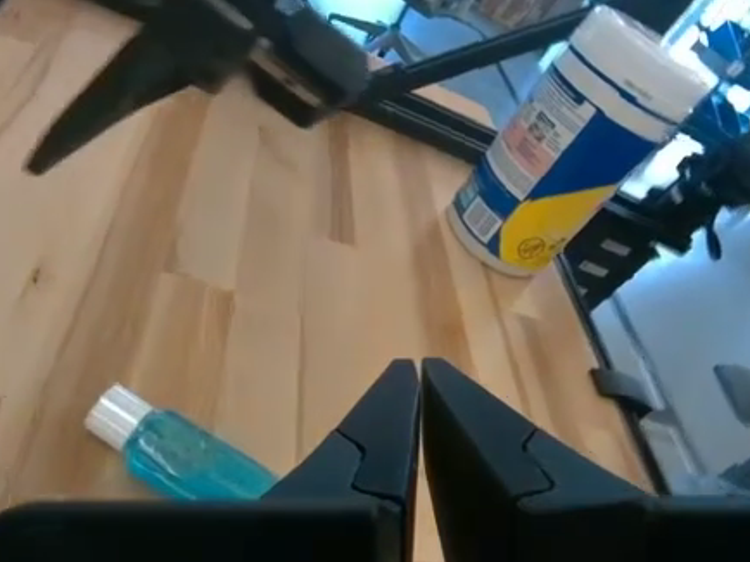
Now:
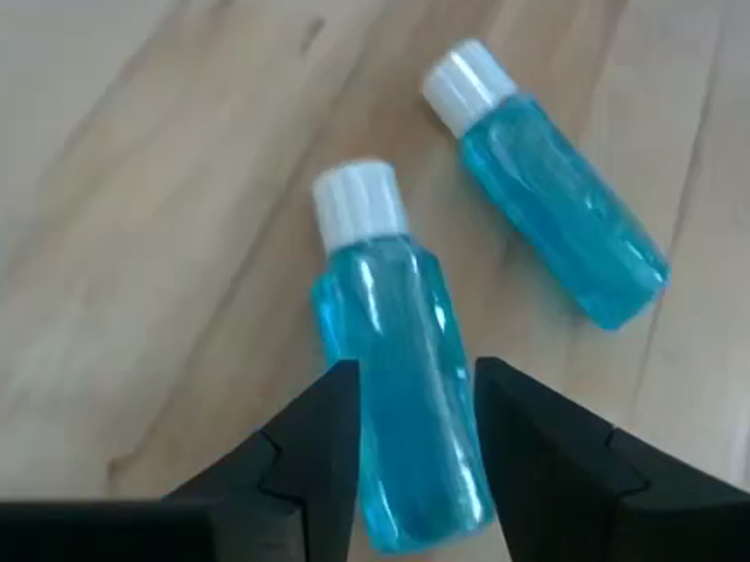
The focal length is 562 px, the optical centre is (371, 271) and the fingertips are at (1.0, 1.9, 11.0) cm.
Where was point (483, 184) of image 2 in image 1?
[147, 483]
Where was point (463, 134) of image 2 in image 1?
[122, 447]
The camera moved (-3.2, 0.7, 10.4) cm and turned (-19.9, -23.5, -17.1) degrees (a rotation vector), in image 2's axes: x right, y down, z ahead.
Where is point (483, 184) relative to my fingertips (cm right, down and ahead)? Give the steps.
In image 1: (147, 483)
Lens distortion: small
With the camera's turn undone = (147, 483) rotated by (19.9, 23.5, 17.1) degrees = (374, 238)
Shift in x = 374 - 483 = -109 px
Pixels from centre = 374 - 371 = 3 px
Depth = (focal length * move right - pixels from centre * move ahead) / shift = (562 * (-3.2) - 3 * 10.4) / (-109) = (-1798.4 - 31.2) / (-109) = -1829.6 / (-109) = 16.8 cm
Right of the camera = (x - centre x) * depth / focal length = (483 - 371) * 16.8 / 562 = 3.3 cm
Down from the camera = (y - centre y) * depth / focal length = (184 - 271) * 16.8 / 562 = -2.6 cm
Offset = (right, down, depth) - fingertips = (3.3, -2.6, 16.8) - (1.0, 1.9, 11.0) = (2.3, -4.5, 5.8) cm
If I closed now, would that point be between the fingertips? no
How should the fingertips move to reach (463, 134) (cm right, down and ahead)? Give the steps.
In image 1: (122, 447)
Lens distortion: small
With the camera's turn undone = (122, 447) rotated by (19.9, 23.5, 17.1) degrees = (362, 201)
Shift in x = 362 - 463 = -101 px
Pixels from centre = 362 - 371 = -9 px
Depth = (focal length * move right - pixels from centre * move ahead) / shift = (562 * (-3.2) - (-9) * 10.4) / (-101) = (-1798.4 - (-93.6)) / (-101) = -1704.8 / (-101) = 16.9 cm
Right of the camera = (x - centre x) * depth / focal length = (463 - 371) * 16.9 / 562 = 2.8 cm
Down from the camera = (y - centre y) * depth / focal length = (134 - 271) * 16.9 / 562 = -4.1 cm
Offset = (right, down, depth) - fingertips = (2.8, -4.1, 16.9) - (1.0, 1.9, 11.0) = (1.8, -6.0, 5.9) cm
If I closed now, would that point be between the fingertips? no
